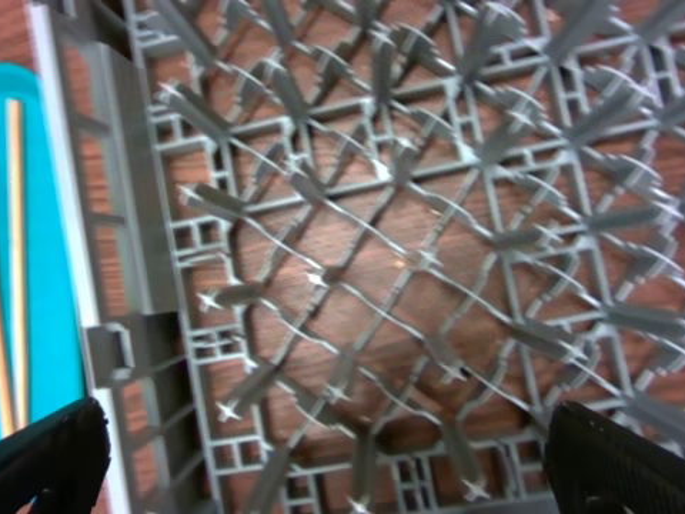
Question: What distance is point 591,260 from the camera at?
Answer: 28.1 cm

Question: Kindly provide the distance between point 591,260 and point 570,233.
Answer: 2.0 cm

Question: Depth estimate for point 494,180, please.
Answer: 28.7 cm

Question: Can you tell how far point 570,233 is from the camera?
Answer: 28.3 cm

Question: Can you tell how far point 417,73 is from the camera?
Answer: 29.8 cm

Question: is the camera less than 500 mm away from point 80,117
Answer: Yes

